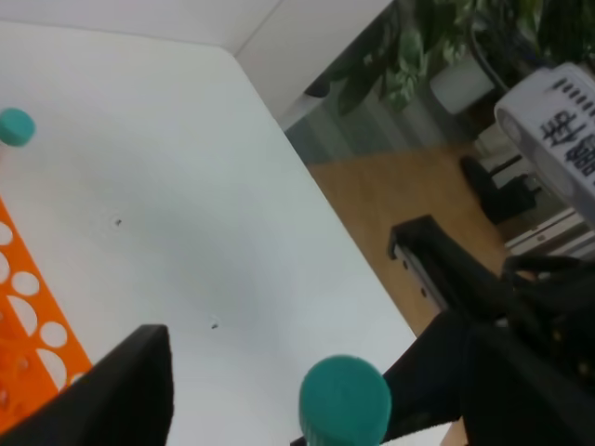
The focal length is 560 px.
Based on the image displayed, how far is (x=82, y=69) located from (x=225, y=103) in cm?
15.3

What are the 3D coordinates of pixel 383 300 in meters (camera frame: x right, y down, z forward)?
(0.092, 0.086, 0.598)

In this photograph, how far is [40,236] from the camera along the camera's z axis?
1.195 feet

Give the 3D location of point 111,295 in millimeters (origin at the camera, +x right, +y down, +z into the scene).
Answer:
(-123, 50, 377)

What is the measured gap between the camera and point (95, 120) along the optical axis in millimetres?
448

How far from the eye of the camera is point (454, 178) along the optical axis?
3.115 m

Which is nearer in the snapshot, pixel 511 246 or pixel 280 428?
pixel 280 428

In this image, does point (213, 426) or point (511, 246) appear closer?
point (213, 426)

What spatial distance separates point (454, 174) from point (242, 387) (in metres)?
2.904

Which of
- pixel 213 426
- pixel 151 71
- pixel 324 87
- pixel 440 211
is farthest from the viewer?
pixel 440 211

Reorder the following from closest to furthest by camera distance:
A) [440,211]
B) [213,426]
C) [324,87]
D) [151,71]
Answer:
[213,426] → [151,71] → [324,87] → [440,211]

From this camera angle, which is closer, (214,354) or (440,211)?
(214,354)

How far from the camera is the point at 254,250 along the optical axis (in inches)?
19.62

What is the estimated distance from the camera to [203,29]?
0.605 meters

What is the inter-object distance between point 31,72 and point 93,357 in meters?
0.222

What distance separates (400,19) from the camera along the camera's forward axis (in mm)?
1137

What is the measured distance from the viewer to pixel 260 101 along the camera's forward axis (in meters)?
0.630

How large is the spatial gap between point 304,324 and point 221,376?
11.0 centimetres

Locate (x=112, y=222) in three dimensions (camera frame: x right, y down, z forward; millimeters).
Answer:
(-132, 2, 409)

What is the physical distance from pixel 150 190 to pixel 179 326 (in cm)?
11.5

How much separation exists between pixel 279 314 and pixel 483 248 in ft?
8.663

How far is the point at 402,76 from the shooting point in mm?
1160

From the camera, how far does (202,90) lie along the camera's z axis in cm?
56.4
